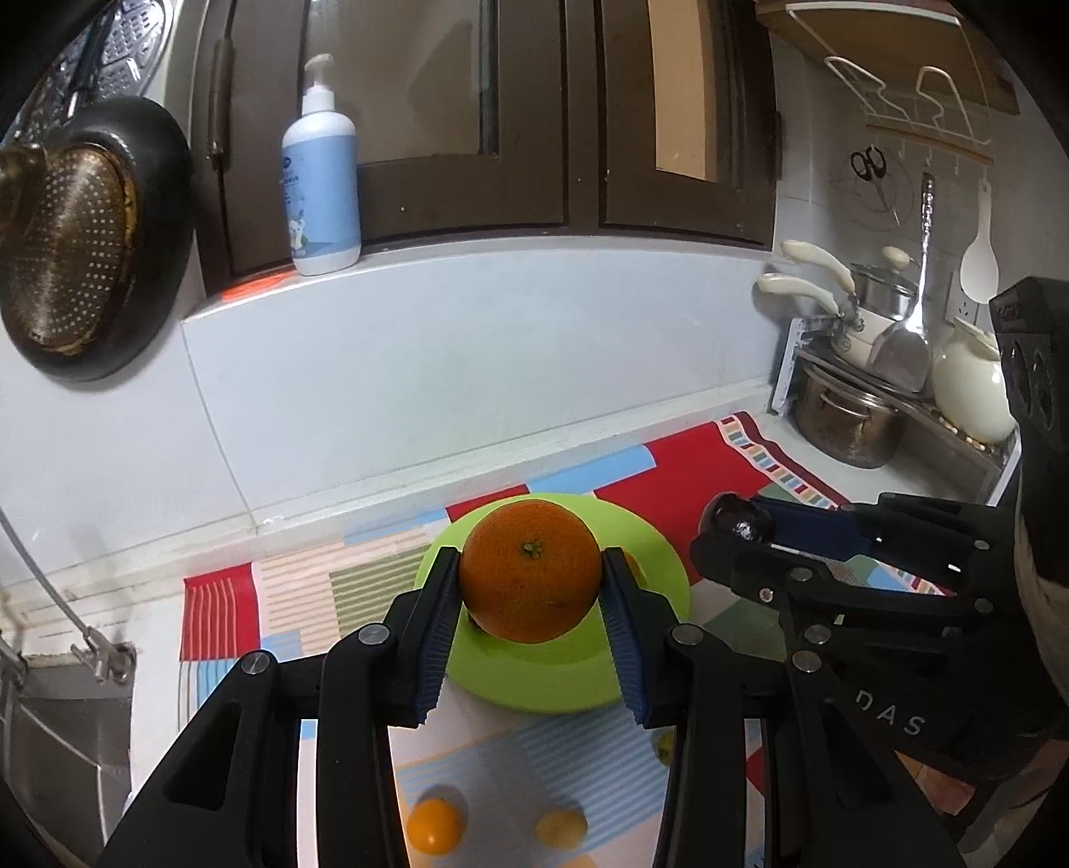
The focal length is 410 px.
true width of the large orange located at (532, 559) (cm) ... 3.7
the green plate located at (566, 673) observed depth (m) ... 0.257
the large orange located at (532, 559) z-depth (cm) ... 9.7
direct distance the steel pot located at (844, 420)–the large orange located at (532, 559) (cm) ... 56.0
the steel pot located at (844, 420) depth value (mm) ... 445
